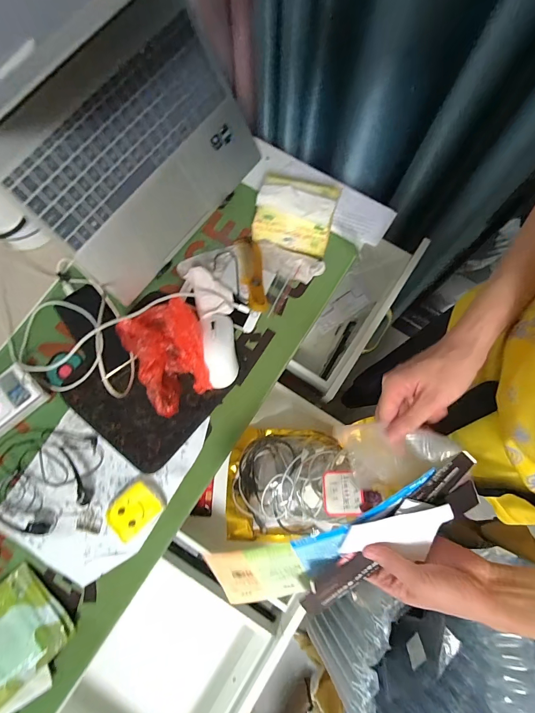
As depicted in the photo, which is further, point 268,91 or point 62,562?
point 268,91

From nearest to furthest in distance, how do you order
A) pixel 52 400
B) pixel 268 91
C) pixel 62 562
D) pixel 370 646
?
pixel 370 646
pixel 62 562
pixel 52 400
pixel 268 91

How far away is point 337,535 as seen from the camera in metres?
0.28

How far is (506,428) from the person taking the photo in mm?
301

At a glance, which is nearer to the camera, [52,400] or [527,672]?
[527,672]

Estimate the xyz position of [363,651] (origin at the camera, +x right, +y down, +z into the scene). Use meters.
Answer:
(0.124, 0.382, 0.384)

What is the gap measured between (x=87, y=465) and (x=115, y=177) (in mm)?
415

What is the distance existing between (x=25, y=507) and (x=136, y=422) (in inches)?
7.66

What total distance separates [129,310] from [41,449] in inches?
9.88

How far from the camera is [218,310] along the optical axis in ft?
1.73

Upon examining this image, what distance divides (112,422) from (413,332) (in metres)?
1.05

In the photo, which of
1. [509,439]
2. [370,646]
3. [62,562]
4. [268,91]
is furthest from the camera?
[268,91]

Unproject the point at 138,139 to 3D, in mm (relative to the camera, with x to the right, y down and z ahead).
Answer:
(-181, -299, 498)

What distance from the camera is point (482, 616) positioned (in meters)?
0.27

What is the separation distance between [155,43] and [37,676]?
847mm

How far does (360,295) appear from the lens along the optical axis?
63.4 centimetres

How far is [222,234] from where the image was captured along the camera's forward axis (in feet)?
1.95

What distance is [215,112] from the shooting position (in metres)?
0.56

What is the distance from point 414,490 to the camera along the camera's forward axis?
295mm

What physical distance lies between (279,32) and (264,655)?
37.78 inches

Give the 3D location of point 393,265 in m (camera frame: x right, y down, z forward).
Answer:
(0.247, -0.171, 0.675)

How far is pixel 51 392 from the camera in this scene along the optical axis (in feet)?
1.65

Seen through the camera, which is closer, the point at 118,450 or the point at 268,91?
the point at 118,450
